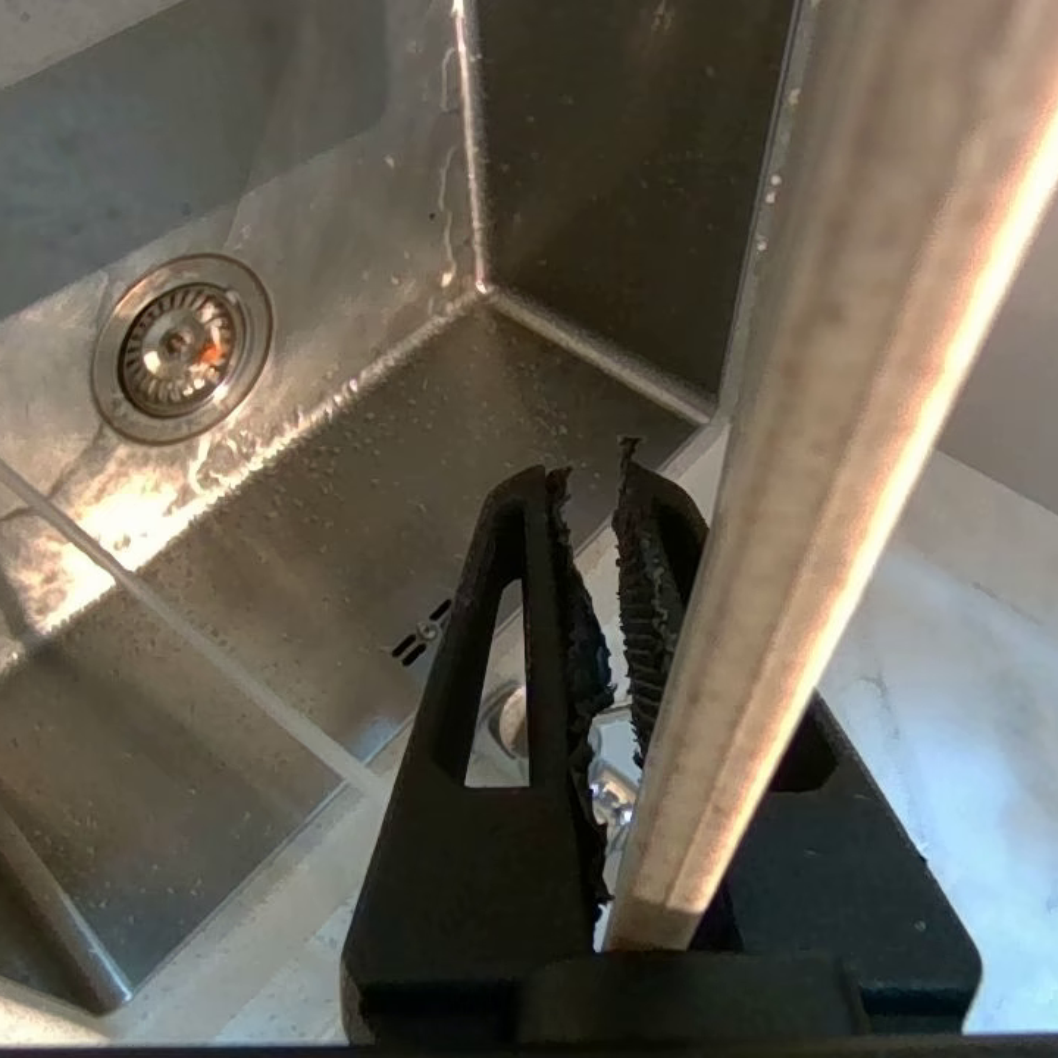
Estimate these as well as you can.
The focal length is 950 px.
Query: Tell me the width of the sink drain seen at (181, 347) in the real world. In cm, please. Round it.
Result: 11 cm
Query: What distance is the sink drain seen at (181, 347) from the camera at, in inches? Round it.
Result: 21 in
